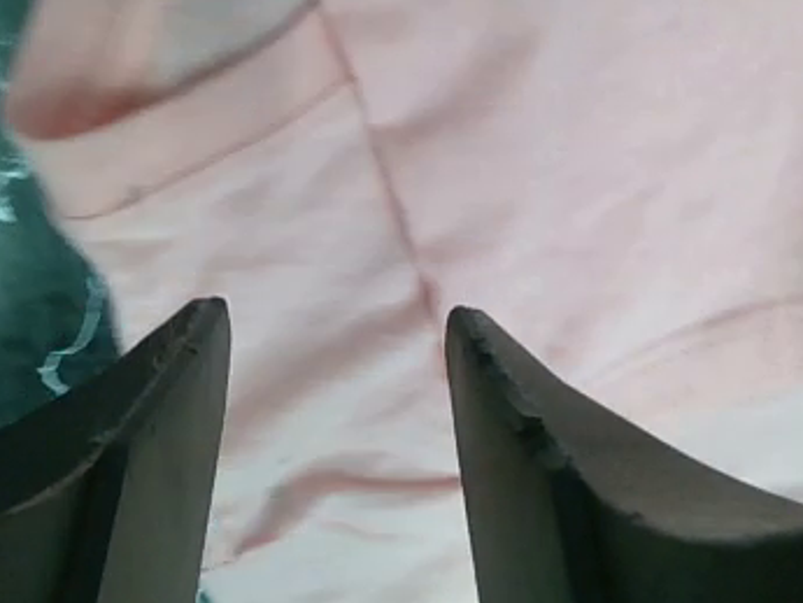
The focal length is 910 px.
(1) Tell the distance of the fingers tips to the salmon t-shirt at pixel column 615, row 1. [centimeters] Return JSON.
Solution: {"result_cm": 13.3}
